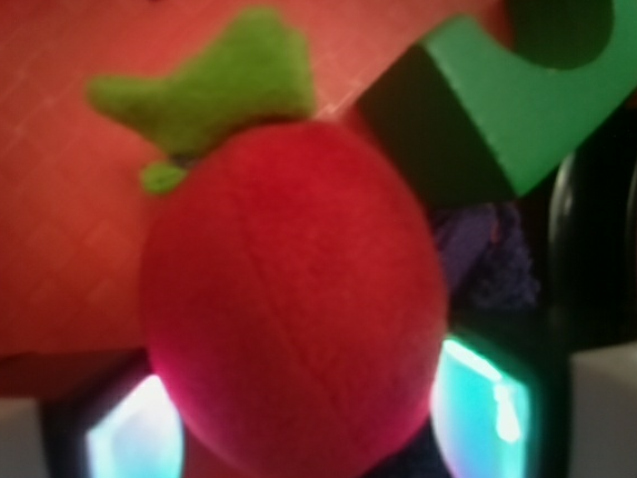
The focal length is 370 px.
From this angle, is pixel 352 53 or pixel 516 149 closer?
pixel 516 149

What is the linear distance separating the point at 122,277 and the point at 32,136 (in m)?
0.033

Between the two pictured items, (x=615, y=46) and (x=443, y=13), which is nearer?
(x=615, y=46)

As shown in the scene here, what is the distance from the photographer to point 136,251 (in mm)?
72

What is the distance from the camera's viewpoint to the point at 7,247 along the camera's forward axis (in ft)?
0.214

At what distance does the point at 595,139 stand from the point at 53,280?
0.116m

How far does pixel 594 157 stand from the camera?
0.249 feet

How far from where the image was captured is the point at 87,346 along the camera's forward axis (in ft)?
0.228

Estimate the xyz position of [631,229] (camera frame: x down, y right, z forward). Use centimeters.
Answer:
(-0.2, 6.2, 6.9)

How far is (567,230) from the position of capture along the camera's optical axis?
79 millimetres

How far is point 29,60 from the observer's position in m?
0.065

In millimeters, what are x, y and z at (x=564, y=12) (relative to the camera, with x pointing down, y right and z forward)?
(-48, 53, 74)

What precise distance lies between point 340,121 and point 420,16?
3.3cm

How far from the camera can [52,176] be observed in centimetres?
6.7

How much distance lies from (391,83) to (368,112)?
1.3 cm

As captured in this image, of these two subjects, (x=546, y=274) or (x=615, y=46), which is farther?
(x=546, y=274)

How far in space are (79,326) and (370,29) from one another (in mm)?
89

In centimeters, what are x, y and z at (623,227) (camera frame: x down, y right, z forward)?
(-0.2, 6.0, 7.0)

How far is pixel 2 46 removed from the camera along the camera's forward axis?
6.3cm

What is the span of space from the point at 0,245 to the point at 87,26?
1.83 inches

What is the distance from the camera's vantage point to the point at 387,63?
8.2 cm
